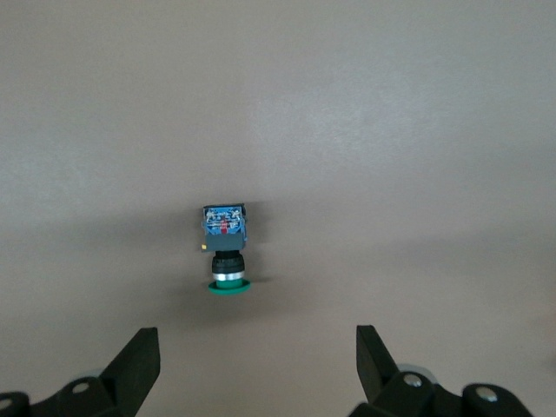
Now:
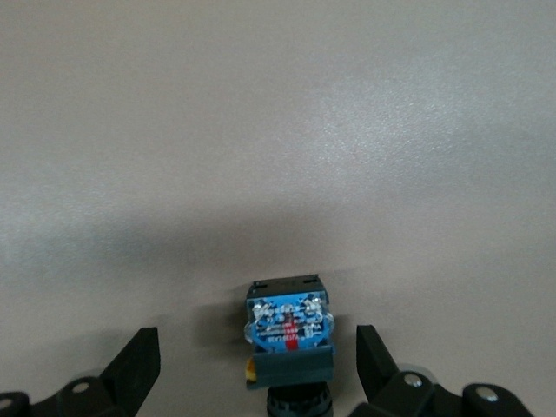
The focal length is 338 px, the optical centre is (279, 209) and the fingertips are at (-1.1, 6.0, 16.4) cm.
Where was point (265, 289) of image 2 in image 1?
[212, 205]
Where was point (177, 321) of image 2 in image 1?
[158, 216]
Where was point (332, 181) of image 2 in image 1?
[255, 154]
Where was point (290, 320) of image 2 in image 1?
[223, 219]
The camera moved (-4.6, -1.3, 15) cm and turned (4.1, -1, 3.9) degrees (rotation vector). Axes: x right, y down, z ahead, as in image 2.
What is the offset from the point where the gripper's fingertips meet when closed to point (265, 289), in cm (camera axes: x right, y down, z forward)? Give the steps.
Same point in image 1: (212, 205)
Lens distortion: small
Without the rotation = (212, 205) rotated by (-4.1, 1, -3.9) degrees = (219, 234)
Disparity in y = 234 - 289 = -55 px
Pixels from centre = 234 - 209 = 25 px
Depth = (focal length × move down - pixels from centre × move ahead) / disparity = (338 × (-1.3) - 25 × 15) / (-55) = (-439.4 - 375) / (-55) = -814.4 / (-55) = 14.8 cm
Right of the camera = (x - centre x) × depth / focal length = (265 - 279) × 14.8 / 338 = -0.6 cm
Down from the camera = (y - centre y) × depth / focal length = (289 - 209) × 14.8 / 338 = 3.5 cm
From the fingertips = (right, down, depth) - fingertips = (-0.6, 3.5, 14.8) - (-1.1, 6.0, 16.4) = (0.5, -2.5, -1.6) cm
Between the fingers? no
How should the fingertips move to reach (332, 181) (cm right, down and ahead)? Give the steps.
Same point in image 1: (255, 154)
Lens distortion: small
Without the rotation = (255, 154) rotated by (-4.1, 1, -3.9) degrees = (258, 180)
Disparity in x = 258 - 332 = -74 px
Pixels from centre = 258 - 279 = -21 px
Depth = (focal length × move right - pixels from centre × move ahead) / disparity = (338 × (-4.6) - (-21) × 15) / (-74) = (-1554.8 - (-315)) / (-74) = -1239.8 / (-74) = 16.8 cm
Right of the camera = (x - centre x) × depth / focal length = (332 - 279) × 16.8 / 338 = 2.6 cm
Down from the camera = (y - centre y) × depth / focal length = (181 - 209) × 16.8 / 338 = -1.4 cm
From the fingertips = (right, down, depth) - fingertips = (2.6, -1.4, 16.8) - (-1.1, 6.0, 16.4) = (3.7, -7.4, 0.4) cm
Between the fingers? no
